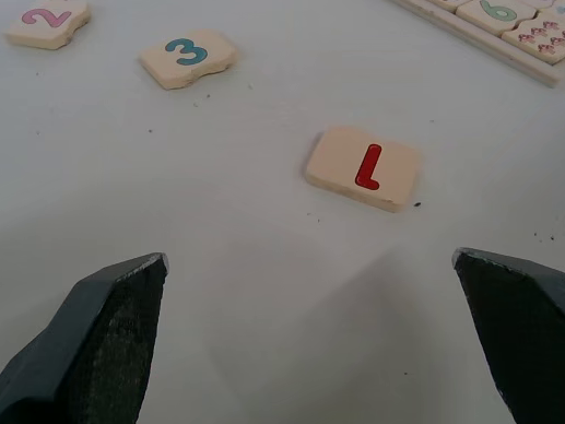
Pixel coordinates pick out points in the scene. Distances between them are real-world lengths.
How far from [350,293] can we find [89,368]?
0.248 ft

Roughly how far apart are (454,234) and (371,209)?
0.027 metres

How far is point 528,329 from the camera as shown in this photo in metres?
0.074

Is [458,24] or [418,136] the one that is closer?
[418,136]

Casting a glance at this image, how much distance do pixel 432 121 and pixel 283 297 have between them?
0.096 metres

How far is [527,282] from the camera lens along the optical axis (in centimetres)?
7.5

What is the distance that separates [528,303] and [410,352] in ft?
0.137

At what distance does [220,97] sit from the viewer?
16.9cm

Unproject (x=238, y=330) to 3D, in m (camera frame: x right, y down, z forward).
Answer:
(-0.011, 0.031, 0.111)

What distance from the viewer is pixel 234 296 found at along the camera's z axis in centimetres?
11.7

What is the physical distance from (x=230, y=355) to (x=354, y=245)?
0.049 m

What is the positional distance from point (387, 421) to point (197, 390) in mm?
45

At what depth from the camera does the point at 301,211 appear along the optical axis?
13.7 centimetres

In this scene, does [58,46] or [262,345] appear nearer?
[262,345]

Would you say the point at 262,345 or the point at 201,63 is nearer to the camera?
the point at 262,345

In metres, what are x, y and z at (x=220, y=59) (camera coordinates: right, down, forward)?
(-0.026, -0.063, 0.180)

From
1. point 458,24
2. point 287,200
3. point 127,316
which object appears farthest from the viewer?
point 458,24

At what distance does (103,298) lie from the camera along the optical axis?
0.069 metres

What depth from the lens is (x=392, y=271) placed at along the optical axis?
12.6cm

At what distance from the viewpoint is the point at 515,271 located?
0.079m

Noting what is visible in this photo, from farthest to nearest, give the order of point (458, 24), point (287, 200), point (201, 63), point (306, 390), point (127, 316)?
point (458, 24) → point (201, 63) → point (287, 200) → point (306, 390) → point (127, 316)

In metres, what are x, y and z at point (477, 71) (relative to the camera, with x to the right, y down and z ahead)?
(0.086, -0.062, 0.192)

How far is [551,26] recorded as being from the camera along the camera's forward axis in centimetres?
21.1
